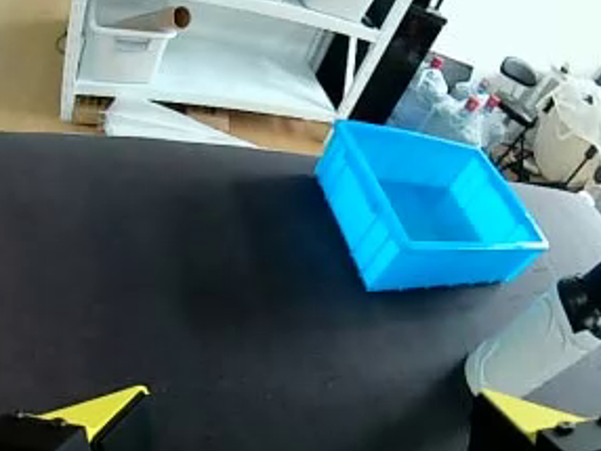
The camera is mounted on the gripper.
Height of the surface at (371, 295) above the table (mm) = 0
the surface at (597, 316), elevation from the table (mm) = 134
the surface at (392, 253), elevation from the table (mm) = 52
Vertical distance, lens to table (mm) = 276
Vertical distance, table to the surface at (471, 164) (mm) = 56
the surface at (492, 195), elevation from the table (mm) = 52
